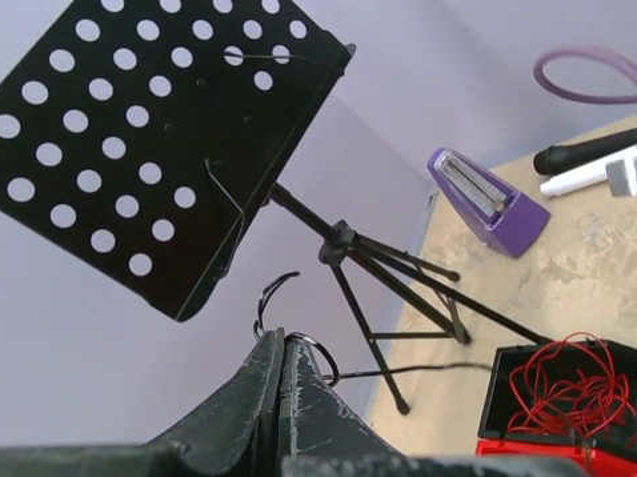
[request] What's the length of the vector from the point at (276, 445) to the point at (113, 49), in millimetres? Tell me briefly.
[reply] About 549 mm apart.
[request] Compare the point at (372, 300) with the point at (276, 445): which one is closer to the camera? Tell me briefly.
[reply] I'd say the point at (276, 445).
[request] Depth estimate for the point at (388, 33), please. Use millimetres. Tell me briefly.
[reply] Somewhere near 911 mm.
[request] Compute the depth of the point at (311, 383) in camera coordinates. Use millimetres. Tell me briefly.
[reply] I'd say 102 mm.
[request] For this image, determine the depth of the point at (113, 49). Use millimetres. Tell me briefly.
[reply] The camera is 534 mm from the point at (113, 49).
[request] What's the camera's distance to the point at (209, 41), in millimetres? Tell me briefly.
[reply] Around 584 mm.
